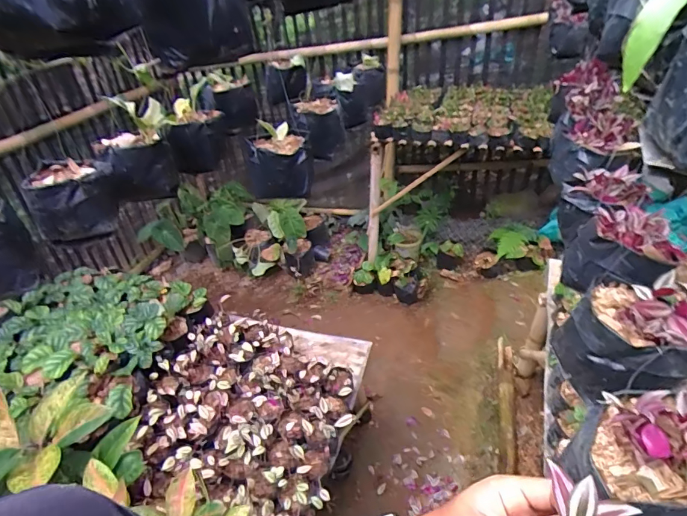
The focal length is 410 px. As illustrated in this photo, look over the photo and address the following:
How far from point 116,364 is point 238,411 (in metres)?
0.55

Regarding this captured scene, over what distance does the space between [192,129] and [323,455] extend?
3.569 ft

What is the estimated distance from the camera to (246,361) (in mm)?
1718

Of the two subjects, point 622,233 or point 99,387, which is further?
point 99,387

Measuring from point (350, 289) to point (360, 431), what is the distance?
1078 millimetres

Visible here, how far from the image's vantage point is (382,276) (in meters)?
2.95

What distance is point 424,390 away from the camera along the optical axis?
2233 millimetres

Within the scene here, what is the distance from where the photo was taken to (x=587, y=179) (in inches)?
35.24

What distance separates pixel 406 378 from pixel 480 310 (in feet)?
2.12

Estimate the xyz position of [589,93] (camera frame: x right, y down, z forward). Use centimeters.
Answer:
(68.3, -45.5, 114.4)

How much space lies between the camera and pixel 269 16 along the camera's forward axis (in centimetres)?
80.1

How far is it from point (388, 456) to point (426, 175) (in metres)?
1.62

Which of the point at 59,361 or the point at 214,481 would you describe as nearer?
the point at 214,481

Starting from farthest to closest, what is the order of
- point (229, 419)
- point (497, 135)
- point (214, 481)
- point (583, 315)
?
point (497, 135) → point (229, 419) → point (214, 481) → point (583, 315)

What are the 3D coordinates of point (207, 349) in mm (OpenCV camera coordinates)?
(-576, 387, 1749)

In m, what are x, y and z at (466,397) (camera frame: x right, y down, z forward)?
(0.610, 0.692, 2.047)

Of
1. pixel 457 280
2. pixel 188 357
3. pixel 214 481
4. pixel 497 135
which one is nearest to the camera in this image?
pixel 214 481

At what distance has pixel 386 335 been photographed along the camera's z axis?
106.41 inches

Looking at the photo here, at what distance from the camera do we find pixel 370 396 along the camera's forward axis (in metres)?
2.21

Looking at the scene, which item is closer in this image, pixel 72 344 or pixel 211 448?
pixel 211 448

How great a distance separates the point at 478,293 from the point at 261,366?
157.0 cm

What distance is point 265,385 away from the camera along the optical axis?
63.34 inches

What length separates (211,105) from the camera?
1.18 metres
